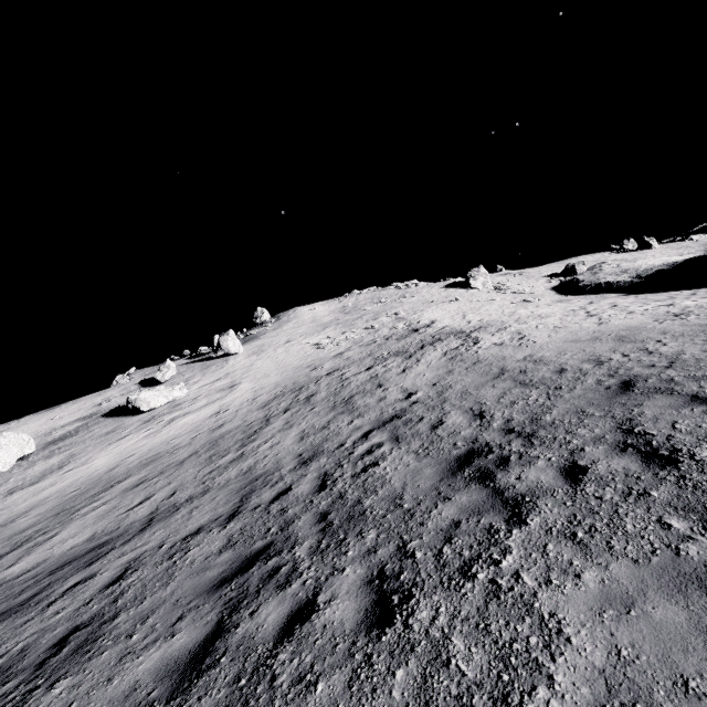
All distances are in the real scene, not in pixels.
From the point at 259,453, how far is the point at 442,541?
8.43 meters

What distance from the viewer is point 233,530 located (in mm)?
7070

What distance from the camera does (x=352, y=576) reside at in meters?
4.44

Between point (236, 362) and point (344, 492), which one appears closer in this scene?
point (344, 492)

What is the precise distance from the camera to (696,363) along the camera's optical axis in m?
7.61

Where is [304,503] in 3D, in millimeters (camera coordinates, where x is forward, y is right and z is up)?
(7215, -1003, -3055)

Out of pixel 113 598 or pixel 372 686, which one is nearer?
pixel 372 686

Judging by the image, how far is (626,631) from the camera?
2.72 meters

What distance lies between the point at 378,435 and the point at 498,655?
6831 millimetres

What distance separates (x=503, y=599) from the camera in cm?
337

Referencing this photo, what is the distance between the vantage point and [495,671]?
2744 mm

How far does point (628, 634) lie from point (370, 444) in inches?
265

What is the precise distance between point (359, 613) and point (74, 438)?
25.5 m

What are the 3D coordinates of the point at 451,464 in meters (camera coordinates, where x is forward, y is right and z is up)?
(6.70, 1.85, -2.10)

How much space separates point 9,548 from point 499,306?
37.4m

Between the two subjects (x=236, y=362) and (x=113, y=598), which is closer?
(x=113, y=598)

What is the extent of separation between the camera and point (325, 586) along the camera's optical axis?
4434mm

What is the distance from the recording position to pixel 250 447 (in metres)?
12.5

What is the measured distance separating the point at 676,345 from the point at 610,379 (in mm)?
2978

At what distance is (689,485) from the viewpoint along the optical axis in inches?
159

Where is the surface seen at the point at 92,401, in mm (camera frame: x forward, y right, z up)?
(30672, -22668, -4169)

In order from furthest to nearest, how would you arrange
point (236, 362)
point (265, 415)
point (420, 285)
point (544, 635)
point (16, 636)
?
1. point (420, 285)
2. point (236, 362)
3. point (265, 415)
4. point (16, 636)
5. point (544, 635)

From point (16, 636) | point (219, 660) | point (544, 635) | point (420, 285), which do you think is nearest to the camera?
point (544, 635)
